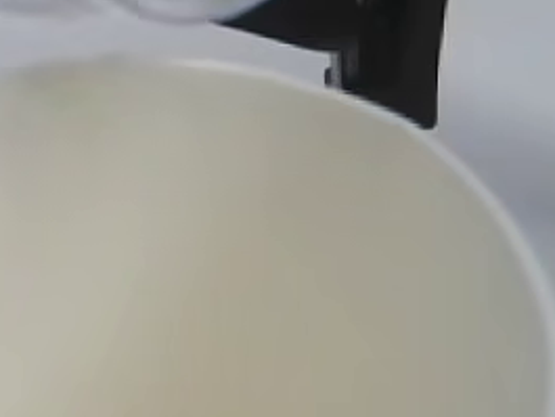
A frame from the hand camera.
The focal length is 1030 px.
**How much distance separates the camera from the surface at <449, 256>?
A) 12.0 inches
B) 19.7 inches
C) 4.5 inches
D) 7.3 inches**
C)

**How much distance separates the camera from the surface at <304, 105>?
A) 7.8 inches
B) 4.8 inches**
B)

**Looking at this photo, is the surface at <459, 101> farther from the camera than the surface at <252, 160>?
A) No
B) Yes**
B)

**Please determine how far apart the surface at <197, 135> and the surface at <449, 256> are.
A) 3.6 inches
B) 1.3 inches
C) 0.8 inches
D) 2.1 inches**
B)

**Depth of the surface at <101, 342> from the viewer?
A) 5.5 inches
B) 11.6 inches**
A)

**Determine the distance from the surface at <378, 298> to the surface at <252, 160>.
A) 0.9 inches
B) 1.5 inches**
A)

